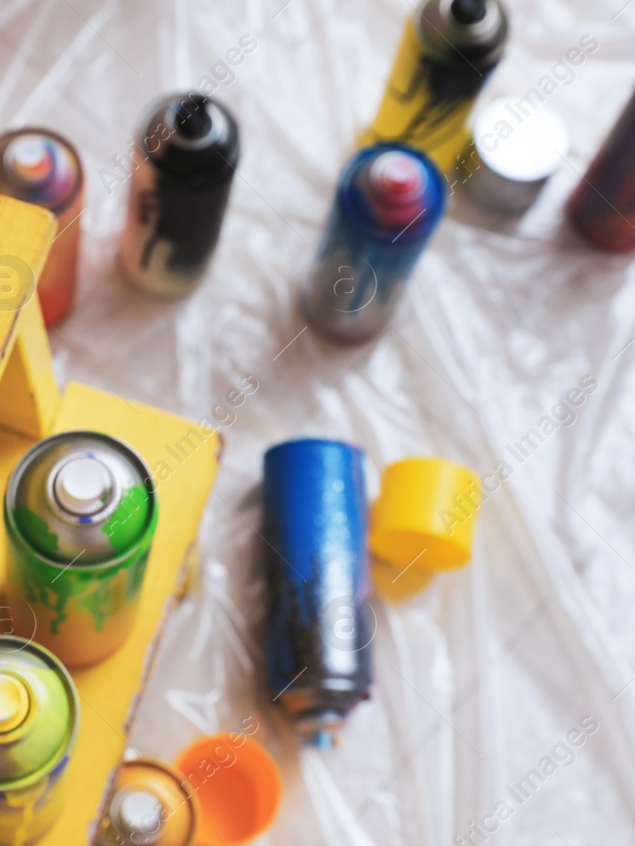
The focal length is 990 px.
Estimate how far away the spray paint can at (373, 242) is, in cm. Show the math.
Edge pixels: (415, 149), (322, 333)
True size ≈ 18.2 cm
Apparent size = √((415 − 322)² + (333 − 149)²) = 206 px
Distance from the camera = focal length × true size ÷ apparent size = 990 × 18.2 ÷ 206 = 87.5 cm
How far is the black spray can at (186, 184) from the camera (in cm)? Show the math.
Edge pixels: (201, 94), (150, 294)
True size ≈ 18.0 cm
Apparent size = √((201 − 150)² + (294 − 94)²) = 206 px
Distance from the camera = focal length × true size ÷ apparent size = 990 × 18.0 ÷ 206 = 86.5 cm
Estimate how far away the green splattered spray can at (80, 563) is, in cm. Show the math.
Edge pixels: (79, 431), (79, 667)
True size ≈ 13.5 cm
Apparent size = 667 − 431 = 236 px
Distance from the camera = focal length × true size ÷ apparent size = 990 × 13.5 ÷ 236 = 56.6 cm
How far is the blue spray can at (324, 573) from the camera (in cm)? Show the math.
Edge pixels: (316, 437), (320, 747)
True size ≈ 26.2 cm
Apparent size = √((320 − 316)² + (747 − 437)²) = 310 px
Distance from the camera = focal length × true size ÷ apparent size = 990 × 26.2 ÷ 310 = 83.7 cm
